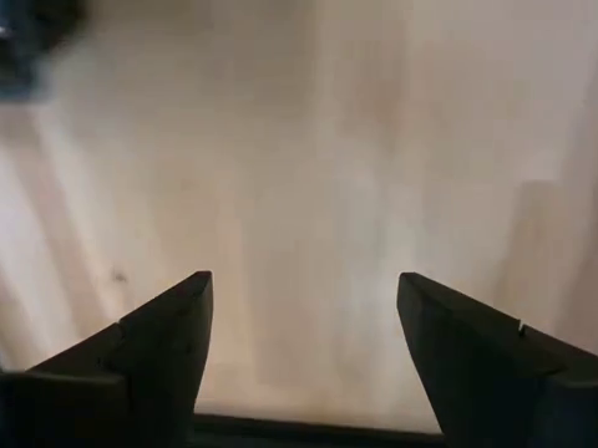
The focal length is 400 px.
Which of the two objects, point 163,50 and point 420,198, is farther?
point 420,198

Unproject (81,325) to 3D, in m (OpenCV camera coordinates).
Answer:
(-0.137, 0.064, 0.246)

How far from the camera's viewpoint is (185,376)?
0.080m

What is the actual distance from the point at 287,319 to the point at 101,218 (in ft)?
0.371

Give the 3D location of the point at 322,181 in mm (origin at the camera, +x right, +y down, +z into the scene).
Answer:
(10, -19, 183)

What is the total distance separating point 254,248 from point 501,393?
0.147 metres

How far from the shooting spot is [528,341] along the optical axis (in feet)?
0.234

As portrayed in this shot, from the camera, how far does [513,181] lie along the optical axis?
0.572ft

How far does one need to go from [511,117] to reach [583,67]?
0.090ft

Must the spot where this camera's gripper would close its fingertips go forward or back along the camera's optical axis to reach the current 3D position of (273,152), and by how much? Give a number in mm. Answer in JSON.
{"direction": "forward", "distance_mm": 68}

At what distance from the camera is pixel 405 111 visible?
164 mm

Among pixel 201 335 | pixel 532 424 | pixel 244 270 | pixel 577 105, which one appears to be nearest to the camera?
pixel 532 424

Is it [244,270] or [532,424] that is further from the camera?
[244,270]

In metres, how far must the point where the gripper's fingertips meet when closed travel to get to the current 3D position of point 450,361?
0.038

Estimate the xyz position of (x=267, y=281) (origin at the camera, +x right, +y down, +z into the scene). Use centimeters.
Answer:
(-1.7, 3.1, 21.4)

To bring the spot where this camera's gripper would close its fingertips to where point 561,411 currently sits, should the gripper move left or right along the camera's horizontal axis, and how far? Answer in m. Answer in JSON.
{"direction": "right", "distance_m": 0.033}

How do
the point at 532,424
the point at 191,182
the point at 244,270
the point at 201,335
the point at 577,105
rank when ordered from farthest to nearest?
1. the point at 244,270
2. the point at 191,182
3. the point at 577,105
4. the point at 201,335
5. the point at 532,424

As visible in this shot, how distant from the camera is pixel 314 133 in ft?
0.566

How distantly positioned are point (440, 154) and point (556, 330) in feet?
0.384

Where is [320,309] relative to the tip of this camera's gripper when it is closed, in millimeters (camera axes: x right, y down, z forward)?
(7, 26, 110)

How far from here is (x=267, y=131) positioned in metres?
0.174

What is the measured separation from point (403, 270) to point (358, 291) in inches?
1.01

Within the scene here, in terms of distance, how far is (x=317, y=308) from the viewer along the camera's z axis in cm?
21.9

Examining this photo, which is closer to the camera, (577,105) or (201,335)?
(201,335)

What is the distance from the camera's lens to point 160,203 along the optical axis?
0.644 ft

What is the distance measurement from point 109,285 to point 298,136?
0.466ft

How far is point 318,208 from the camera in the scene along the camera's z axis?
0.190m
